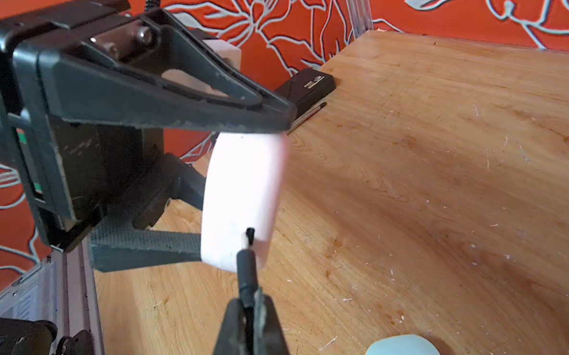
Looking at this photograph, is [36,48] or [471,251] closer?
[36,48]

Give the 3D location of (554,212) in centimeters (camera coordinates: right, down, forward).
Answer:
(26.1, 2.8, 35.3)

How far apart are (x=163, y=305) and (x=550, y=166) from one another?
1.552 ft

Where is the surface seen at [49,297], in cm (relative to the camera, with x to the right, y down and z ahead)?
(-36.0, 16.8, 48.3)

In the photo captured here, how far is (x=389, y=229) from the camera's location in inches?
15.55

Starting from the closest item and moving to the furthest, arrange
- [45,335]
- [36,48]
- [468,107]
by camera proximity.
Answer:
1. [36,48]
2. [45,335]
3. [468,107]

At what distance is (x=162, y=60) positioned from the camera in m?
0.126

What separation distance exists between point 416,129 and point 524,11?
0.258 metres

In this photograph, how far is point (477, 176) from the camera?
1.333 ft

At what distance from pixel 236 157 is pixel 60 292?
1.708ft

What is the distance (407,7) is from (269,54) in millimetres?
300

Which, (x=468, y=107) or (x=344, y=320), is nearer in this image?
(x=344, y=320)

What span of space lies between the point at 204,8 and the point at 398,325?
535 millimetres

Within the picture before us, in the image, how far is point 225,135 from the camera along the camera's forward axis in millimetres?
110

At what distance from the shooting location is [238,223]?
114 millimetres

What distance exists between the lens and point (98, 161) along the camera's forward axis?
135mm

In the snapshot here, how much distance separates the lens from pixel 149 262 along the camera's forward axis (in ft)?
0.478

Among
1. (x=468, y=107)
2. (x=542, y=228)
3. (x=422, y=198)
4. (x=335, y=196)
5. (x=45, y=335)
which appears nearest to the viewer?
(x=45, y=335)

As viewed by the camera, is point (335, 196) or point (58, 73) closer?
point (58, 73)

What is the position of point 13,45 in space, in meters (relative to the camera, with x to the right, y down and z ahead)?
(-0.087, -0.039, 0.091)

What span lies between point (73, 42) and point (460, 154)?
1.462ft

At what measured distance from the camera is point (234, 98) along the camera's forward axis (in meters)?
0.110

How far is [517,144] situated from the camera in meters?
0.417
